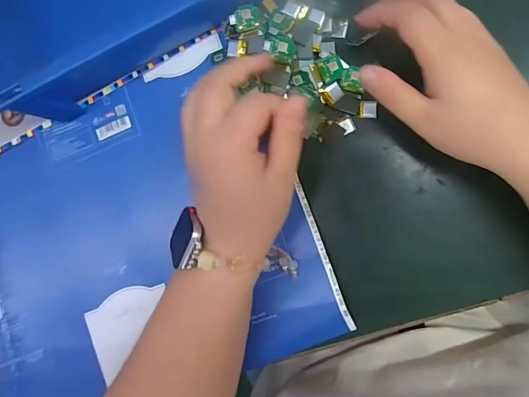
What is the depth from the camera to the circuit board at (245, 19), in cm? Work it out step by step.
Opposite edges: (228, 19), (263, 19)
Physical size across the line of sight ≈ 2.9 cm
Apparent size = 263 − 228 = 35 px
Focal length ≈ 410 px
Depth = focal length × physical size / apparent size = 410 × 2.9 / 35 = 34.0 cm
